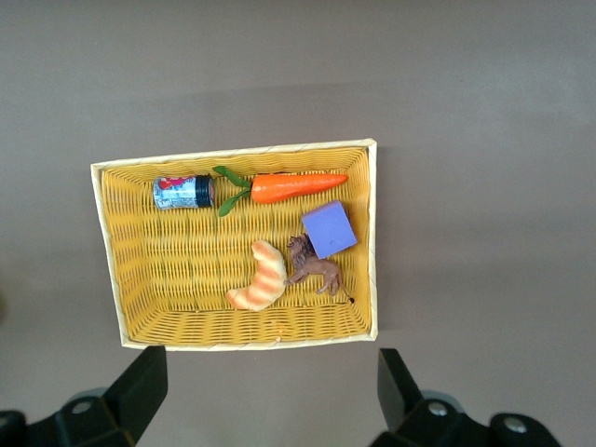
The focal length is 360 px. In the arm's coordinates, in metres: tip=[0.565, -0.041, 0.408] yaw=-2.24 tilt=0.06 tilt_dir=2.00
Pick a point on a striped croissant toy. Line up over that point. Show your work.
Striped croissant toy: pixel (267, 286)
Going straight down, the gripper lands at: (297, 220)
Gap right in the image ≈ -0.045 m
Gap up in the image ≈ -0.094 m
Image right, in the arm's axes = (cos(yaw), sin(yaw)) = (cos(-2.24), sin(-2.24)) = (-0.620, -0.784)
Image up, in the arm's axes = (-sin(yaw), cos(yaw)) = (0.784, -0.620)
Move = gap right × image right + gap up × image up = -0.045 × (-0.620, -0.784) + (-0.094) × (0.784, -0.620) = (-0.046, 0.094) m
Target = tip + move = (0.565, -0.041) + (-0.046, 0.094) = (0.519, 0.053) m
Distance to move = √((-0.046)² + 0.094²) = 0.105 m
Already lined up (within 0.02 m)? 0.105 ≥ 0.02, so no
